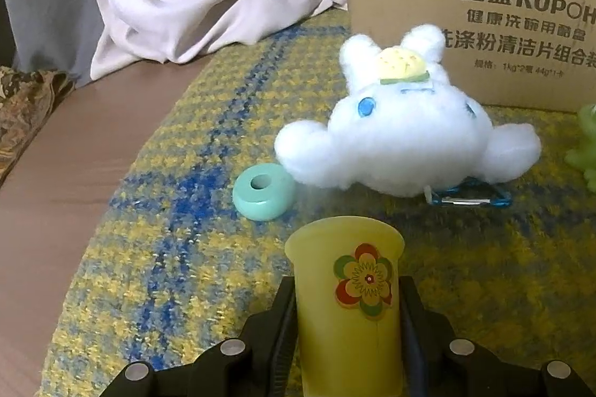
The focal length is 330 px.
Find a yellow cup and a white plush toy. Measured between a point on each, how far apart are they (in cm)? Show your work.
Yellow cup: pixel (345, 258), depth ≈ 9.8 cm
White plush toy: pixel (405, 132), depth ≈ 14.0 cm
Gap across the image ≈ 5.3 cm
Depth gap = 14.0 − 9.8 = 4.2 cm
Total distance = √(gap across the image² + depth gap²) = √(5.3² + 4.2²) = 6.8 cm
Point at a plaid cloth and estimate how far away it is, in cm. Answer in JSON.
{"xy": [536, 280], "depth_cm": 13.4}
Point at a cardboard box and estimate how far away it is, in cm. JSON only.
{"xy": [542, 5], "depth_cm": 15.6}
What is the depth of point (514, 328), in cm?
12.1
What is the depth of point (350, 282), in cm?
9.5
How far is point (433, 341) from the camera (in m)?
0.08
